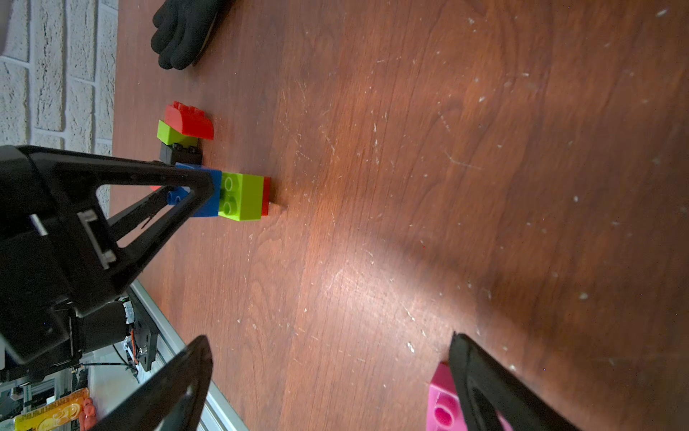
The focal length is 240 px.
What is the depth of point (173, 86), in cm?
31.5
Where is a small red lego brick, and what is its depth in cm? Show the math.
Pixel: (185, 119)
Endpoints: (165, 113), (213, 128)
Span in pixels = √((213 - 165)² + (128 - 113)²) = 50 px
Actual span ≈ 5.1 cm
Distance = focal length × actual span / span in pixels = 240 × 5.1 / 50 = 24.5 cm
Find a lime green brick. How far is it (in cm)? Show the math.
Pixel: (240, 187)
Endpoints: (220, 195), (262, 199)
Span in pixels = √((262 - 220)² + (199 - 195)²) = 42 px
Actual span ≈ 3.0 cm
Distance = focal length × actual span / span in pixels = 240 × 3.0 / 42 = 17.1 cm
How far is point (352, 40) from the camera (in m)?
0.156
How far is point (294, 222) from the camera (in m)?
0.189
